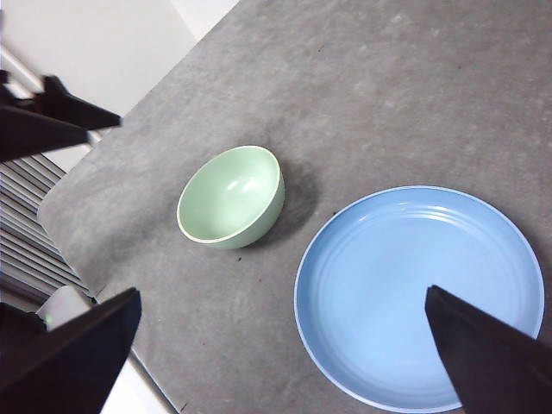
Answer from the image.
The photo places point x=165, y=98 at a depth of 746mm.
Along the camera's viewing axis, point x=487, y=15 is 499mm out.
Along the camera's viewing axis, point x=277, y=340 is 373mm out.
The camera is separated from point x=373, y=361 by 322mm.
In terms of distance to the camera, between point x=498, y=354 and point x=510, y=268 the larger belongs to point x=510, y=268.
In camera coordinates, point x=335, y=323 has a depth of 351mm.
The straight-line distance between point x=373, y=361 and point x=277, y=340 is 95mm.
